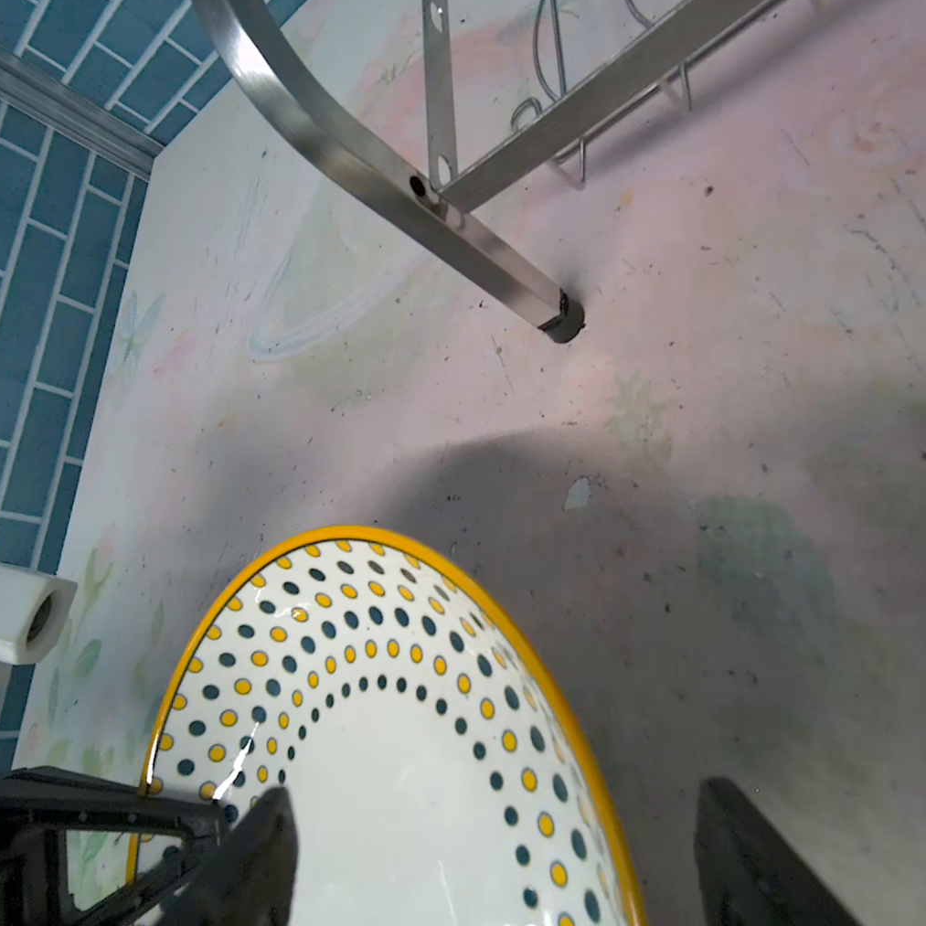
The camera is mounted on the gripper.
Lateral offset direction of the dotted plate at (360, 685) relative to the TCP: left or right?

Left

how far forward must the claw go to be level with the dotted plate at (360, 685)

10.4 cm

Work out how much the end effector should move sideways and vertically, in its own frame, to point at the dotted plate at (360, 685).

Left: 4.6 cm; down: 8.3 cm

